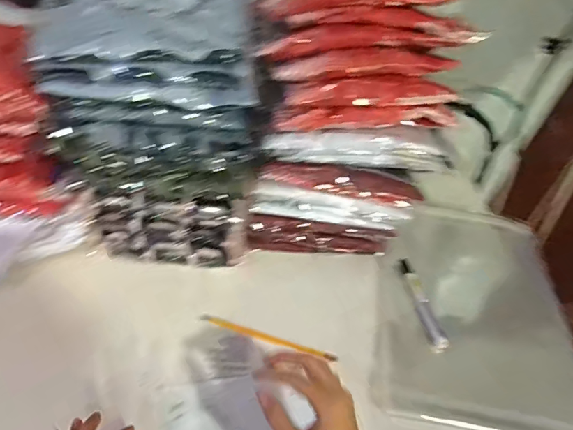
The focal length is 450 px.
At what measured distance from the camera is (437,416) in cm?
56.0

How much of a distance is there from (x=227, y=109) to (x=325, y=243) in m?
0.270

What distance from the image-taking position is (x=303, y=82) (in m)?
0.528

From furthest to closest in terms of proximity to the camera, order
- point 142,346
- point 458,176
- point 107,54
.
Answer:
point 458,176
point 142,346
point 107,54

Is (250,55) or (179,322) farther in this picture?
(179,322)

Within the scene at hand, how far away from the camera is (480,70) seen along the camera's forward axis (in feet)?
3.162

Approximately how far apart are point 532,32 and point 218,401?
0.787 metres

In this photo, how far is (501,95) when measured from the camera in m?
0.806

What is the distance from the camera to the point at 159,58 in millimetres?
484

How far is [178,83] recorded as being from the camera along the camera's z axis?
0.498m

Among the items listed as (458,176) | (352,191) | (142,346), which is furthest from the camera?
(458,176)

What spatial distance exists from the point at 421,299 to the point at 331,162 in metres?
0.237

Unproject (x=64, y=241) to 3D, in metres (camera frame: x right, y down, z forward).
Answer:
(-0.316, 0.038, 0.624)

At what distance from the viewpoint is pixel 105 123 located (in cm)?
51.6

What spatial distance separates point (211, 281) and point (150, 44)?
0.322 meters

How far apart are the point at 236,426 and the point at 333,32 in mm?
467

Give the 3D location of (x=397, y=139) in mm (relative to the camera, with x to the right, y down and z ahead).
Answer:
(139, -95, 583)

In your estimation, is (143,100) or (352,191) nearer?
(143,100)

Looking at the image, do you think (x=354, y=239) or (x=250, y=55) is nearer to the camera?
(x=250, y=55)

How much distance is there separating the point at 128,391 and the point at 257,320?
186 millimetres

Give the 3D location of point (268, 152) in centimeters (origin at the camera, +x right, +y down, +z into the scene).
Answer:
(-2.3, -7.9, 57.3)

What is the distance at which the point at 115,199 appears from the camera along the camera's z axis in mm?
600

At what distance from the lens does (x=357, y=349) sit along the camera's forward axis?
1.942ft
